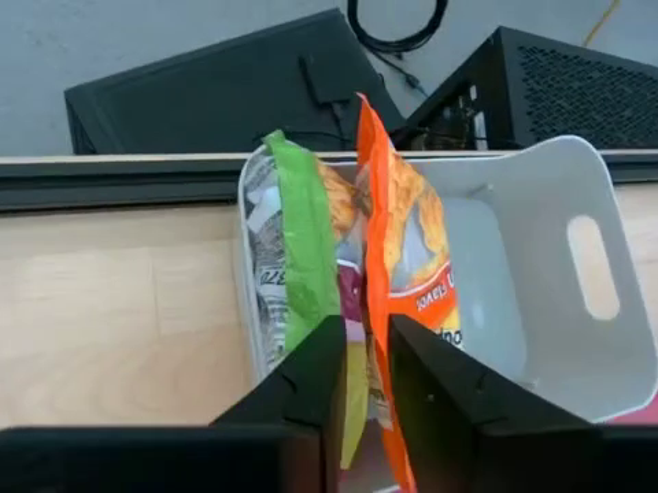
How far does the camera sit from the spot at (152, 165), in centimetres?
21.9 centimetres
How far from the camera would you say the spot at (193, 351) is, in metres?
0.225 metres
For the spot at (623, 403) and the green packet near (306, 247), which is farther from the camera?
The spot at (623, 403)
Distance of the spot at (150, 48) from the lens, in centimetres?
113.9 centimetres
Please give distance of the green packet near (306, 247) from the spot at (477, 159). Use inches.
6.1 inches
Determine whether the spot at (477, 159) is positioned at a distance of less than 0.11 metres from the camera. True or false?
False
